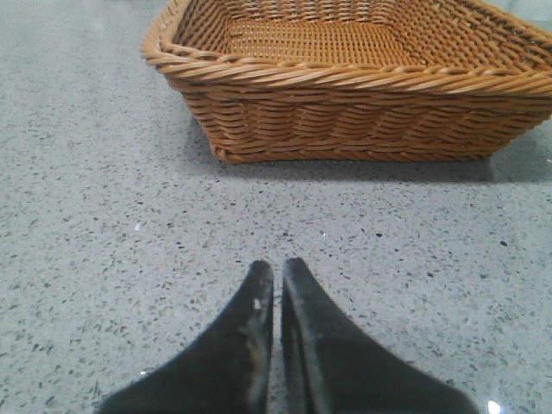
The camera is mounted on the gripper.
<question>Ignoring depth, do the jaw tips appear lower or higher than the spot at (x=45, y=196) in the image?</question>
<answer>lower</answer>
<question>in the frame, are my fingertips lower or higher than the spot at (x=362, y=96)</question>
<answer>lower</answer>
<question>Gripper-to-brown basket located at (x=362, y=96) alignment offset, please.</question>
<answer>43 millimetres right, 43 millimetres up</answer>
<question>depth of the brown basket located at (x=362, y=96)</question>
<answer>around 202 millimetres</answer>
